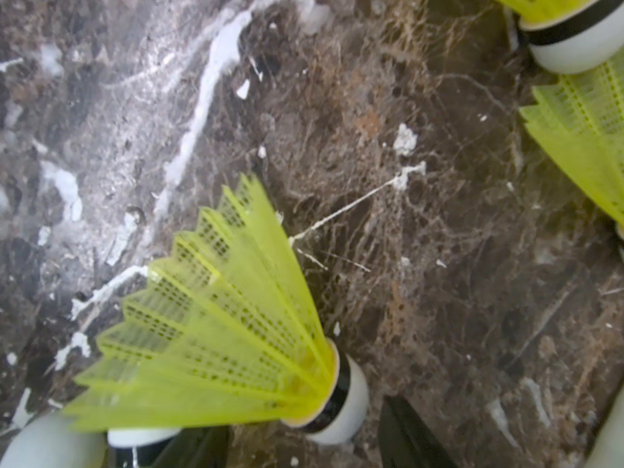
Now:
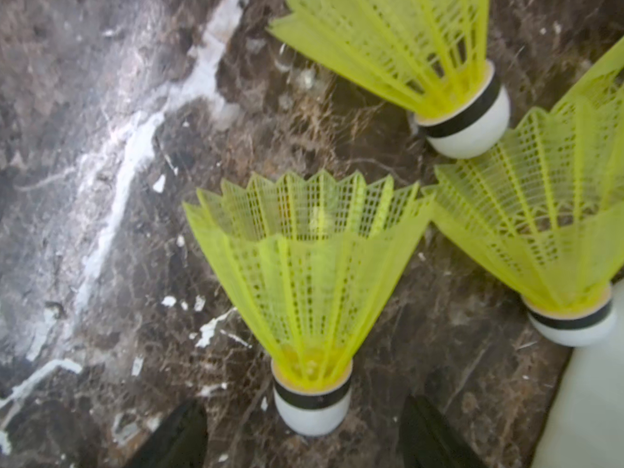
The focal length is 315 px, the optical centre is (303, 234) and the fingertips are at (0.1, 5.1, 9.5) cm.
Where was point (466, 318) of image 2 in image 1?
[551, 257]
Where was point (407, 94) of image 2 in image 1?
out of view
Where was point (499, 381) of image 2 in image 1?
[579, 327]
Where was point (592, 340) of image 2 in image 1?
out of view
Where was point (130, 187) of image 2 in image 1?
[214, 91]
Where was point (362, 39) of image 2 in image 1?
out of view
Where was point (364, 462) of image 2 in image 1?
[433, 397]
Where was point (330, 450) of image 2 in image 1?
[400, 382]
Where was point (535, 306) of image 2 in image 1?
out of view
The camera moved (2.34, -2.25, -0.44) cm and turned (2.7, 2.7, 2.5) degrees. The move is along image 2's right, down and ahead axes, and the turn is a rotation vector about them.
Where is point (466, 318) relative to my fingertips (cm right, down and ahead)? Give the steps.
Match in image 1: (551, 257)
Lens distortion: small
With the camera's turn undone = (551, 257) rotated by (-2.7, -2.7, -2.5) degrees = (530, 261)
Shift in x = 530 - 466 = 64 px
Pixels from centre = 530 - 303 = 227 px
Depth = (focal length · move right - pixels from centre · move ahead) / shift = (315 · 2.34 - 227 · (-0.44)) / 64 = (737.1 - (-99.88)) / 64 = 836.98 / 64 = 13.1 cm
Right of the camera ≈ 6.7 cm
Down from the camera ≈ 3.2 cm
From the fingertips = (right, down, depth) - fingertips = (6.7, 3.2, 13.1) - (0.1, 5.1, 9.5) = (6.6, -1.9, 3.6) cm
Is that point where the fingertips would close? no
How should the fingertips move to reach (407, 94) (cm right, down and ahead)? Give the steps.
Match in image 1: out of view, so can't triangulate
Depth ≈ 9.7 cm
Right of the camera ≈ 3.2 cm
Down from the camera ≈ -4.0 cm
From the fingertips = (right, down, depth) - fingertips = (3.2, -4.0, 9.7) - (0.1, 5.1, 9.5) = (3.1, -9.1, 0.2) cm
Is that point where the fingertips would close? no
